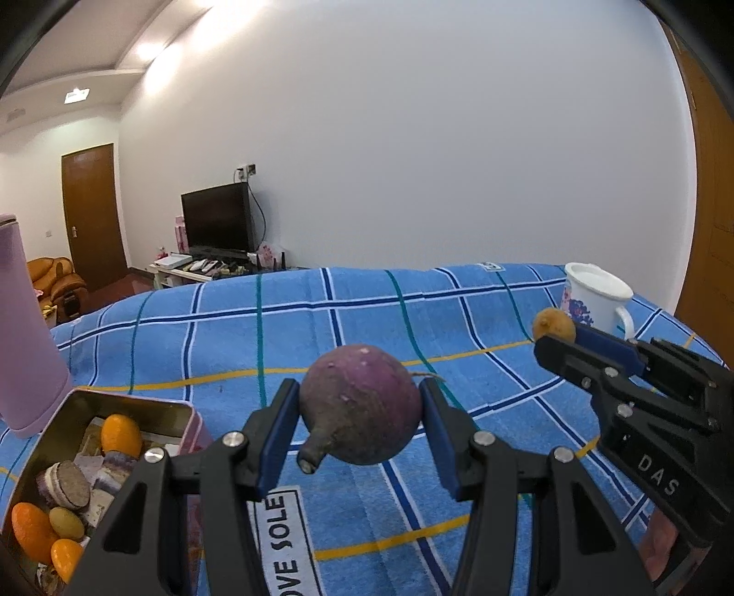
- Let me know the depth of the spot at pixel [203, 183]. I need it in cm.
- Roughly 172.8 cm.
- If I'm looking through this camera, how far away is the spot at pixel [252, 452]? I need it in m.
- Roughly 0.071 m.
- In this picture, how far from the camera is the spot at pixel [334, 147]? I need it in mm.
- Roughly 1224 mm.
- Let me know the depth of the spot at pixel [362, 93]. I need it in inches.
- Roughly 40.8 in.
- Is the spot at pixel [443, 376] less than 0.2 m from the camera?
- Nope.
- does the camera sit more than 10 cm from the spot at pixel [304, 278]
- Yep.
